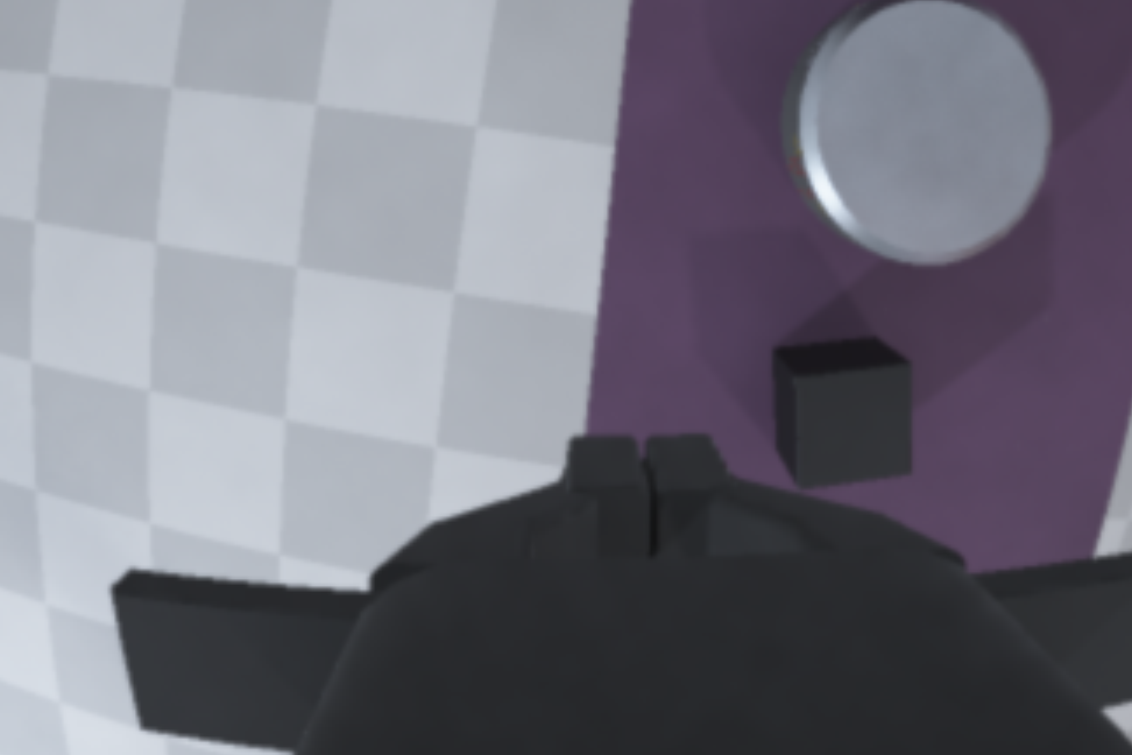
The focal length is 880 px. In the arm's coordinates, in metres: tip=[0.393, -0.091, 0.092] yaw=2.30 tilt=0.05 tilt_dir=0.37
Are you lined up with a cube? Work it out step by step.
Cube: pixel (843, 410)
Going straight down, the gripper lands at: (614, 302)
Error right in the image ≈ 0.069 m
Error up in the image ≈ -0.027 m
Image right, in the arm's axes = (cos(yaw), sin(yaw)) = (cos(2.30), sin(2.30)) = (-0.666, 0.746)
Image up, in the arm's axes = (-sin(yaw), cos(yaw)) = (-0.746, -0.666)
Move = error right × image right + error up × image up = 0.069 × (-0.666, 0.746) + (-0.027) × (-0.746, -0.666) = (-0.026, 0.069) m
Goal = tip + move = (0.393, -0.091) + (-0.026, 0.069) = (0.367, -0.022) m
Distance to move = √((-0.026)² + 0.069²) = 0.074 m
Lined up (within 0.02 m)? 0.074 ≥ 0.02, so no
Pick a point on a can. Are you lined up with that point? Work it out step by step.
Can: pixel (917, 127)
Going straight down, the gripper lands at: (614, 302)
Error right in the image ≈ 0.089 m
Error up in the image ≈ 0.060 m
Image right, in the arm's axes = (cos(yaw), sin(yaw)) = (cos(2.30), sin(2.30)) = (-0.666, 0.746)
Image up, in the arm's axes = (-sin(yaw), cos(yaw)) = (-0.746, -0.666)
Move = error right × image right + error up × image up = 0.089 × (-0.666, 0.746) + 0.060 × (-0.746, -0.666) = (-0.104, 0.026) m
Goal = tip + move = (0.393, -0.091) + (-0.104, 0.026) = (0.289, -0.065) m
Distance to move = √((-0.104)² + 0.026²) = 0.107 m
Lined up (within 0.02 m)? 0.107 ≥ 0.02, so no
